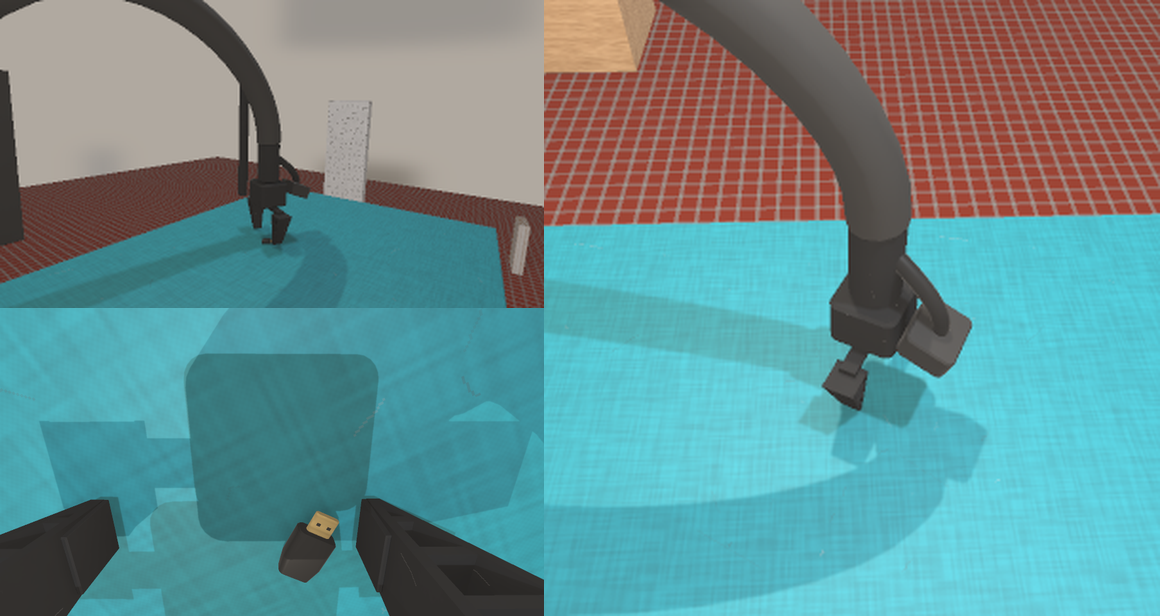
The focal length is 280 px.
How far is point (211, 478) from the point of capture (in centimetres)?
8.8

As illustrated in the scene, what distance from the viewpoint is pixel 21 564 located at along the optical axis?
0.06 meters

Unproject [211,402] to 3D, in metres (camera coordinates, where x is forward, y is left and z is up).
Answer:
(0.080, 0.017, 0.017)

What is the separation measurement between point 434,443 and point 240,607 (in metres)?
0.09

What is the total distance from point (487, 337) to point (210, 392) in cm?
7.6

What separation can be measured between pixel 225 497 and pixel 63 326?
6.3 cm

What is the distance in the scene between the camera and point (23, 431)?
83 mm

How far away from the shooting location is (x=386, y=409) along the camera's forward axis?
0.08 m

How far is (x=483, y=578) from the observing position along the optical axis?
0.06 m

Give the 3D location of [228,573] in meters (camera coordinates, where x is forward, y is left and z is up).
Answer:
(0.101, 0.016, -0.040)

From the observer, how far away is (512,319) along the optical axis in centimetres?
7.4

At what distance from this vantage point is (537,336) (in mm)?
75

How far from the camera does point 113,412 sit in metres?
0.08

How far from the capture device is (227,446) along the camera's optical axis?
0.278 feet

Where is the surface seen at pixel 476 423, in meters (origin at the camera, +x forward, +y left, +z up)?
(0.083, -0.060, 0.011)
